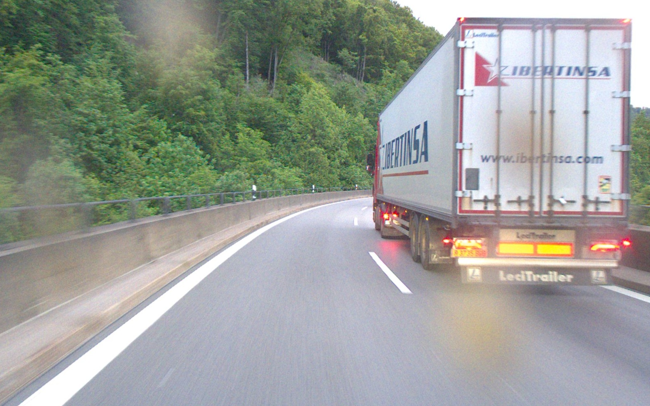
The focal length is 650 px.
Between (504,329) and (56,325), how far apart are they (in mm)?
4770

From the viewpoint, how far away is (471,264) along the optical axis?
358 inches

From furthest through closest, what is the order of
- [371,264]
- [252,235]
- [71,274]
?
[252,235], [371,264], [71,274]

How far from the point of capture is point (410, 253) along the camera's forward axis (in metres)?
16.1

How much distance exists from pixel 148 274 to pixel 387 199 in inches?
420

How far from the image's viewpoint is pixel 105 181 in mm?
70531

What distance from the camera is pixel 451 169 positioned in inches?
355

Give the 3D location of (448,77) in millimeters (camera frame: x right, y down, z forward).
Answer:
(1968, -1902, 10425)

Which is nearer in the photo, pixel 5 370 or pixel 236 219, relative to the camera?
pixel 5 370

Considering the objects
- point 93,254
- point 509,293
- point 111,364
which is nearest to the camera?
point 111,364

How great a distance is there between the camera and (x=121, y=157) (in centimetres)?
7314

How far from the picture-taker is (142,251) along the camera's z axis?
437 inches

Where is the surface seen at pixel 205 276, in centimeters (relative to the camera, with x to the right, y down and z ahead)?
(-200, 118, 1094)

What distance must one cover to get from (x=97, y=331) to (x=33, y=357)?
139 cm

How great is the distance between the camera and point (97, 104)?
243 ft

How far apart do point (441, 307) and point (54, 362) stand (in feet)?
16.1

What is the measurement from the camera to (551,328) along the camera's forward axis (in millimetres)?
7509

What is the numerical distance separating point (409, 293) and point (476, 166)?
6.85 ft

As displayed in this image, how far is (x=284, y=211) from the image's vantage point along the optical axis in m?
35.9

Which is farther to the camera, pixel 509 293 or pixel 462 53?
pixel 509 293

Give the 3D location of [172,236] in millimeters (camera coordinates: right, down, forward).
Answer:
(-3157, 670, 13482)

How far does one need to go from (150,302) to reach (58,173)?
59.7m

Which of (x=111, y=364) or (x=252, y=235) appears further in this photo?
(x=252, y=235)
